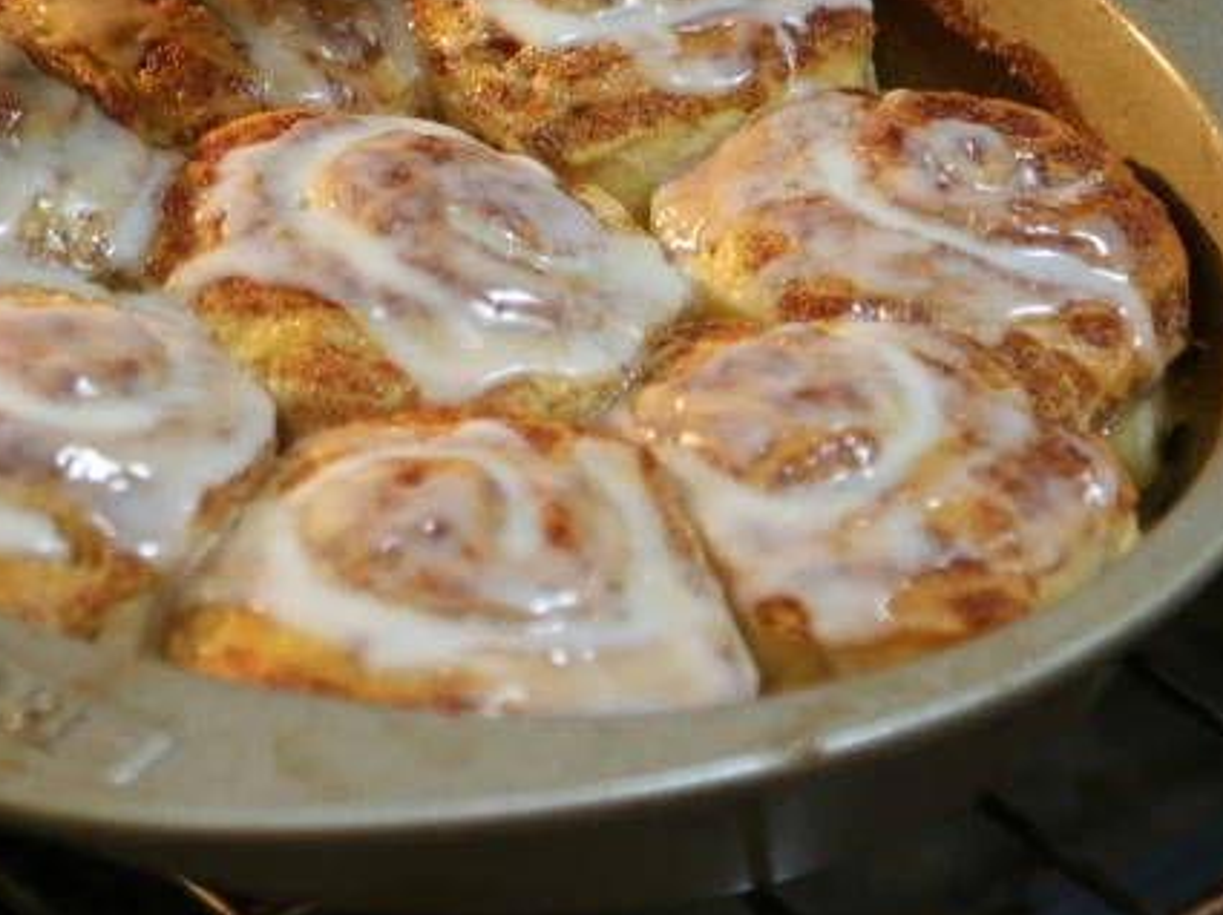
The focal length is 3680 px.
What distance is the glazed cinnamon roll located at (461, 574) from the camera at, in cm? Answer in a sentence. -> It's 44.8 centimetres away.
